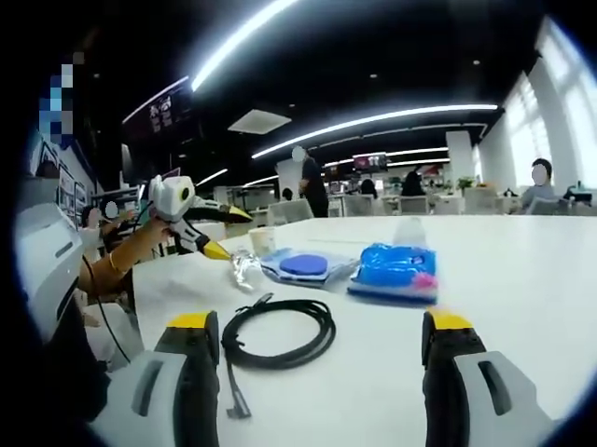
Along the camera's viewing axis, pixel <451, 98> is 2.889m out.
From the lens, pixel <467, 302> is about 0.192m away.
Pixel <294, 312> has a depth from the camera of 0.252m.
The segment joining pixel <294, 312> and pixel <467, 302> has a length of 0.240m.
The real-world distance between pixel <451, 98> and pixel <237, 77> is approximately 4.320m.
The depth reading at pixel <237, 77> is 2.373m.
